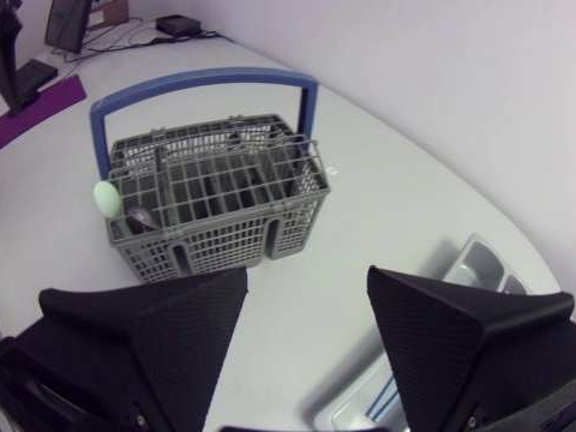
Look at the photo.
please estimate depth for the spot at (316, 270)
Its depth is about 34.8 cm.
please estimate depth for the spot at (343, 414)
Its depth is about 23.5 cm.
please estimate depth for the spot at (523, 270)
Its depth is about 39.5 cm.
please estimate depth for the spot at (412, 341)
Its depth is about 7.2 cm.
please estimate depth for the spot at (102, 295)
Its depth is about 5.7 cm.
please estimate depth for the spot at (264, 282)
Its depth is about 32.7 cm.
